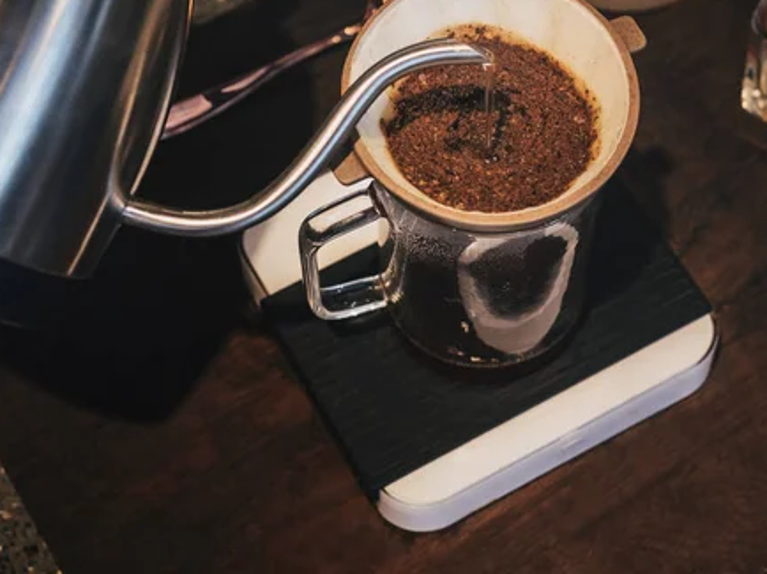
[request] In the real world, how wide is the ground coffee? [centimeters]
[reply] 7.2
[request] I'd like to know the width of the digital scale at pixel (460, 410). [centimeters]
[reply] 15.6
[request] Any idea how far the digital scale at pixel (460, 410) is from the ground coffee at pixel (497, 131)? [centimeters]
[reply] 11.7
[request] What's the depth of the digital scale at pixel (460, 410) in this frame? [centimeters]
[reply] 68.1
